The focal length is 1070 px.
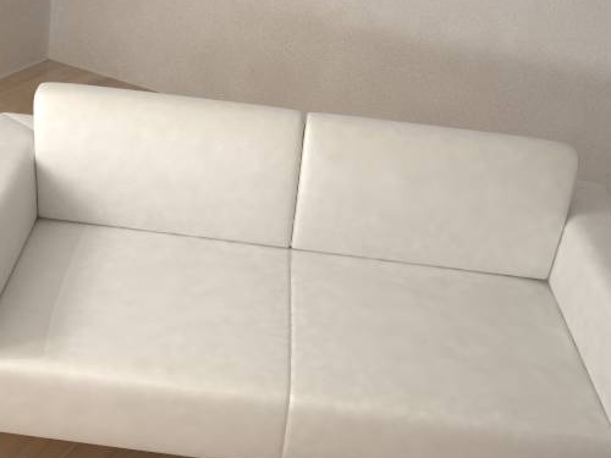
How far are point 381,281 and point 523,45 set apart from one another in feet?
5.27

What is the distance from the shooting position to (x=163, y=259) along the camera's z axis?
280 cm

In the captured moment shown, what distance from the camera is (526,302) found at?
9.47 ft

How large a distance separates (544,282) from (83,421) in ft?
4.22

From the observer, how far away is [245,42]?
458 centimetres

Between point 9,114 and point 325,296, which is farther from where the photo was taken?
point 9,114

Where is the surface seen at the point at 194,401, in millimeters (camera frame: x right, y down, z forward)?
(-242, 365, 2424)

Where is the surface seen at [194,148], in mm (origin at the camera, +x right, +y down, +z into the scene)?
(-292, -209, 2848)

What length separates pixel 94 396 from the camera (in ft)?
7.92

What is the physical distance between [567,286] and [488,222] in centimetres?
25

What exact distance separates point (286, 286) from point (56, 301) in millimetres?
576

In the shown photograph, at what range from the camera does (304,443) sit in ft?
8.12

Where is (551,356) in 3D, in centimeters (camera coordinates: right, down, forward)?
(57, 28, 269)

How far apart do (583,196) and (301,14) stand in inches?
68.7

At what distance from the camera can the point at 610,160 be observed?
414cm

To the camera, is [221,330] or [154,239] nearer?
[221,330]

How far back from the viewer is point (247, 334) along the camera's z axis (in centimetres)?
257

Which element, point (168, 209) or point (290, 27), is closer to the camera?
point (168, 209)

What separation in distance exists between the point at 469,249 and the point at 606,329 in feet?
1.54

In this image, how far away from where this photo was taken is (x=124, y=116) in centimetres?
283

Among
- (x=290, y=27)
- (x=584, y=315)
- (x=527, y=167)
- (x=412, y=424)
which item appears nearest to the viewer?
(x=412, y=424)

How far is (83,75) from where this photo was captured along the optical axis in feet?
16.2

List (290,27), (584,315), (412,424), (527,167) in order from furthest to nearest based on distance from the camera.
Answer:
(290,27)
(527,167)
(584,315)
(412,424)
